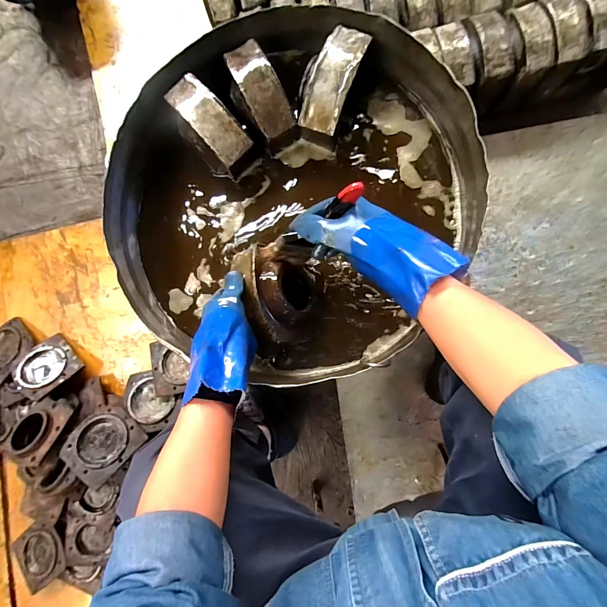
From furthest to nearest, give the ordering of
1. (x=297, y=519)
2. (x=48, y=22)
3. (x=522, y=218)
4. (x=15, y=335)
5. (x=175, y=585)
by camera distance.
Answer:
(x=48, y=22) > (x=15, y=335) > (x=522, y=218) > (x=297, y=519) > (x=175, y=585)

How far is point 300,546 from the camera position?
39.6 cm

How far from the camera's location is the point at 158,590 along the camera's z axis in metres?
0.248

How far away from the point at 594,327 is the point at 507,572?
77.6cm

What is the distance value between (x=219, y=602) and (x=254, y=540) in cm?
10.8

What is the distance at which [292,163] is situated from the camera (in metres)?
0.552

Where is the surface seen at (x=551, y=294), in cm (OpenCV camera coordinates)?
(58.1, -2.2, 74.7)

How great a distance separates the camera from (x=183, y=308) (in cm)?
53.8

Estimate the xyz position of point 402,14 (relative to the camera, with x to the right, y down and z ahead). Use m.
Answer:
(0.222, -0.650, 0.717)

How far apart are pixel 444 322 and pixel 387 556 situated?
206mm

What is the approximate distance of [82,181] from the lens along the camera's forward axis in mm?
952

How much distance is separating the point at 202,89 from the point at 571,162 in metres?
0.827

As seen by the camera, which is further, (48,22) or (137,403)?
(48,22)

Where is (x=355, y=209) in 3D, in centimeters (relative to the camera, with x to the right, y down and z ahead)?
(6.4, -11.5, 39.1)

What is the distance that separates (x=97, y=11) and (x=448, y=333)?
139.0 centimetres

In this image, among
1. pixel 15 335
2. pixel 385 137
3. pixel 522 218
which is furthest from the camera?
pixel 15 335

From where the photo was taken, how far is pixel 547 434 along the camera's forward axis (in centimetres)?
22.8

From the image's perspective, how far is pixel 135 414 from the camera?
2.580ft

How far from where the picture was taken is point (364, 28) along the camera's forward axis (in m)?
0.493

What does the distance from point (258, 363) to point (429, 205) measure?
388 mm

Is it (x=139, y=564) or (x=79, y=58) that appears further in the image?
(x=79, y=58)

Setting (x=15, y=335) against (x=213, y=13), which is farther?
(x=15, y=335)

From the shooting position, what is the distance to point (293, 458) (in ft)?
2.616
